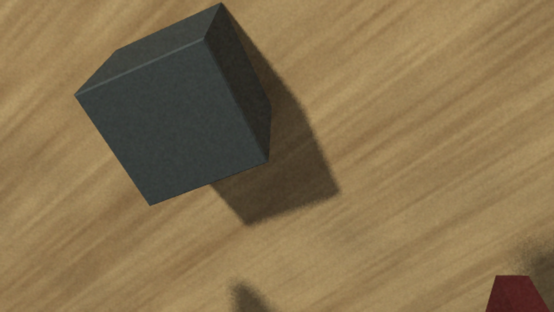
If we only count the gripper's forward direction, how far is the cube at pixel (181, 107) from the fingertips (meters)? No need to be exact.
Estimated 0.03 meters.

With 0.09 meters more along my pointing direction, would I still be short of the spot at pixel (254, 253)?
no

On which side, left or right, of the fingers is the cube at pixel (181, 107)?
Pretty sure it's left.

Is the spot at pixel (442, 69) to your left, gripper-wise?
no

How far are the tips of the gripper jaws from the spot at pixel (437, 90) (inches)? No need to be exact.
The gap is 3 inches.

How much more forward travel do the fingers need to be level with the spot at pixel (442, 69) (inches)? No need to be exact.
It's 3 inches.

